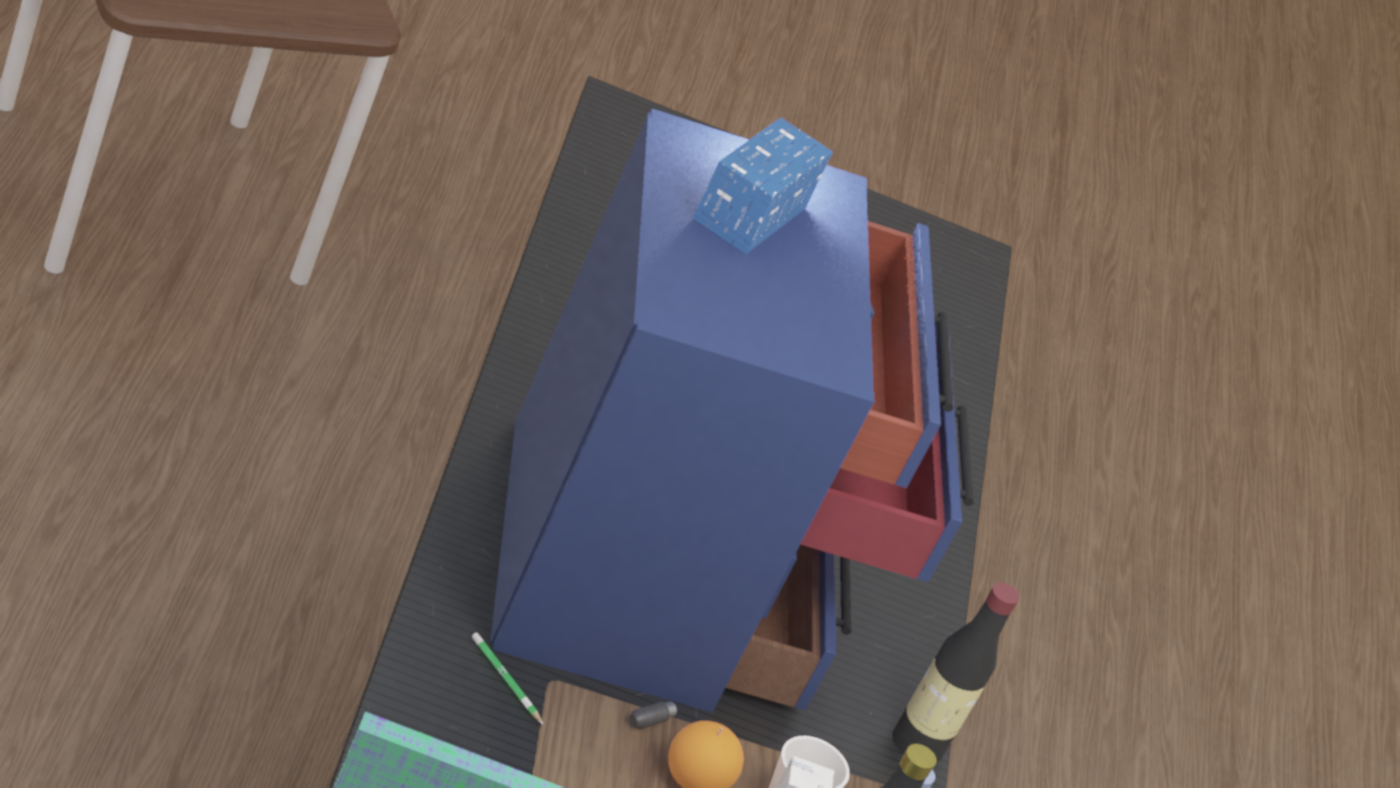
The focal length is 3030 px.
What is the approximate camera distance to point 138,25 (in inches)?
162.67

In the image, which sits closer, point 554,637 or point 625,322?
point 625,322

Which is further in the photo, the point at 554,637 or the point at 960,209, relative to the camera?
the point at 960,209

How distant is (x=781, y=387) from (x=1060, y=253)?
2613 mm

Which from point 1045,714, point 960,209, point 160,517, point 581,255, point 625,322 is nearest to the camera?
point 625,322

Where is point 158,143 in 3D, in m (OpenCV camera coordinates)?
(-0.843, -0.390, 4.719)

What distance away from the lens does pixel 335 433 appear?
4.35 meters

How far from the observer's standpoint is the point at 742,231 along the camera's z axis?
3.00 metres

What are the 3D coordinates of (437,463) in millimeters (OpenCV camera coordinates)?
(-379, 100, 4381)

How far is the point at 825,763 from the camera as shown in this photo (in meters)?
3.05

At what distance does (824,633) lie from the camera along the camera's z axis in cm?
315.5

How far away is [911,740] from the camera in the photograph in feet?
10.50

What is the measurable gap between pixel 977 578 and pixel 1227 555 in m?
0.52

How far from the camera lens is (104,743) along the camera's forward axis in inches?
147.77

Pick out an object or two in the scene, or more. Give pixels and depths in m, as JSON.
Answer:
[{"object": "pencil", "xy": [506, 676], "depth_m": 3.076}, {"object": "bottle", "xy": [956, 677], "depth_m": 3.138}]

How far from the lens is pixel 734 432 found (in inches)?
115.17

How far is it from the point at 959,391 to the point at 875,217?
1.112ft

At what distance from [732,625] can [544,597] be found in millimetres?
193
